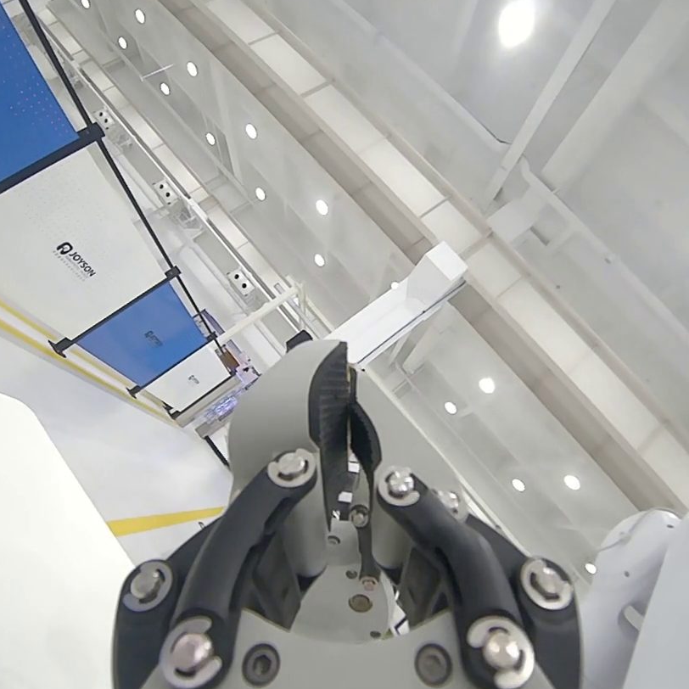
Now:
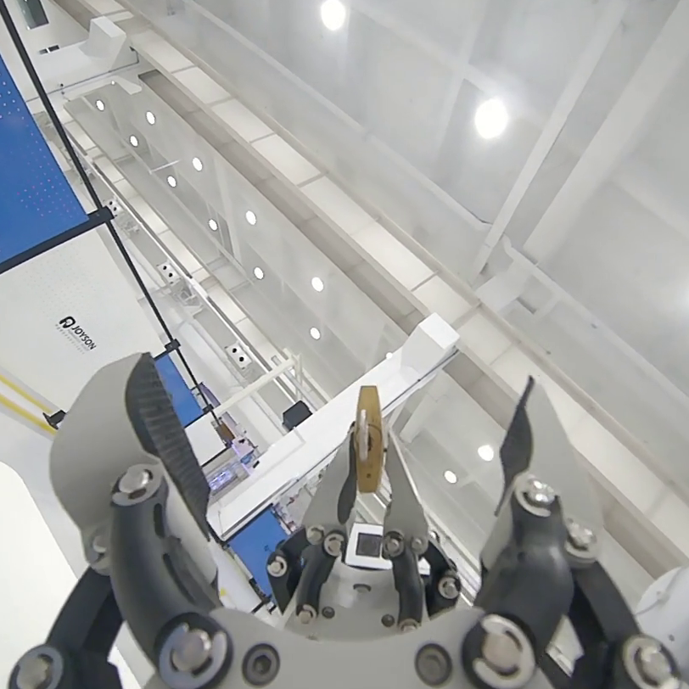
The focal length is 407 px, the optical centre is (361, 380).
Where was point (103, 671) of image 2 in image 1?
moved
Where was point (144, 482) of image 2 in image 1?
moved
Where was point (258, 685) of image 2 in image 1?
on the gripper
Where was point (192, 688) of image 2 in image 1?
on the gripper
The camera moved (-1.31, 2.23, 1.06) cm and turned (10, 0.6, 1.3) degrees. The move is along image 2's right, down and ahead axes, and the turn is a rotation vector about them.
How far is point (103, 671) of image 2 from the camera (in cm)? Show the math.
Same point in image 1: it moved, so can't triangulate
Depth by eye ≈ 7.7 cm
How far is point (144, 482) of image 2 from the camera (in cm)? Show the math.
Same point in image 1: it moved, so can't triangulate
Depth by eye ≈ 9.1 cm
